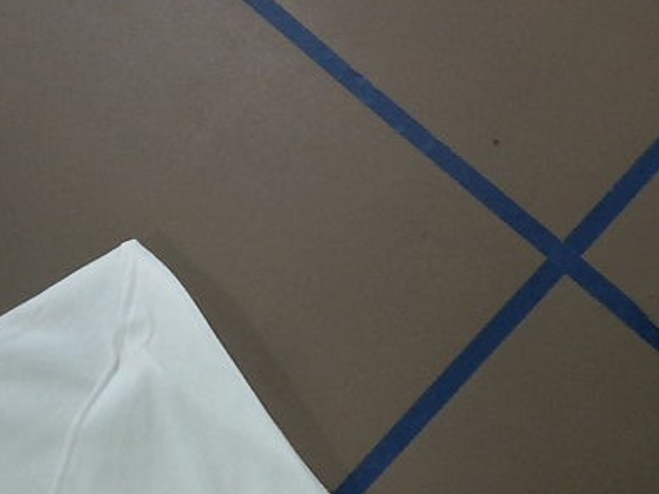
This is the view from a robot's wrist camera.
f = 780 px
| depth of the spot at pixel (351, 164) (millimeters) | 371 |
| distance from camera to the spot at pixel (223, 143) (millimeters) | 379 |
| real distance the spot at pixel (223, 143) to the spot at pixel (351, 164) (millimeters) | 64 |
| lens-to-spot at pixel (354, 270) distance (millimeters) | 363 |
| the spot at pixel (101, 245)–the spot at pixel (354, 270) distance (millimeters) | 125 |
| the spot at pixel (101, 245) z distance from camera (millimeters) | 376 |
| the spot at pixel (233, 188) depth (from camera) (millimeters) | 375 |
